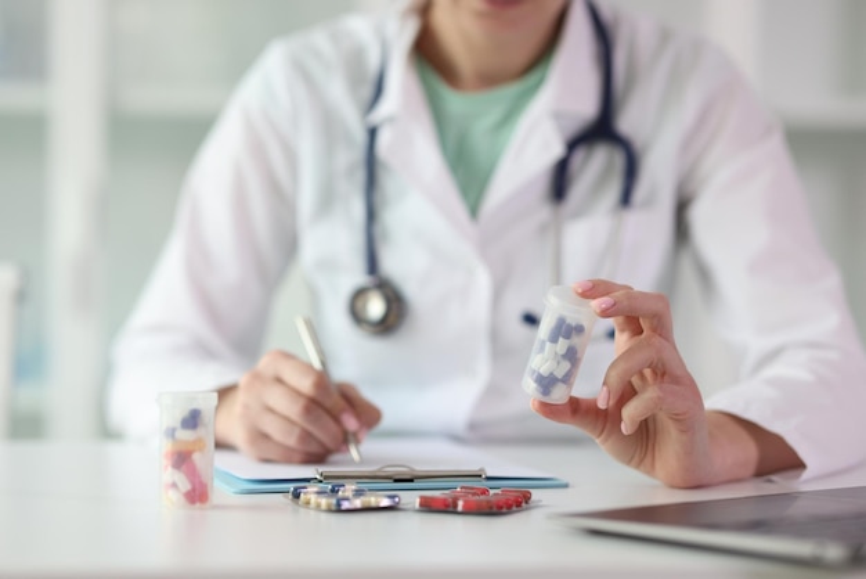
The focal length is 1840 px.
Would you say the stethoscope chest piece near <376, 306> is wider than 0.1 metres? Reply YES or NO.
NO.
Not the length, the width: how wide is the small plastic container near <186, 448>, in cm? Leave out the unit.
3.1
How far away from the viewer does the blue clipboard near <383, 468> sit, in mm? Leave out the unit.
1180
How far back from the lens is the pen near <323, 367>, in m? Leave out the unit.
1.279
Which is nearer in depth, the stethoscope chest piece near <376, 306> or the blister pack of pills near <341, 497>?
blister pack of pills
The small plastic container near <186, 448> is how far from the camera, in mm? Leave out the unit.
1072
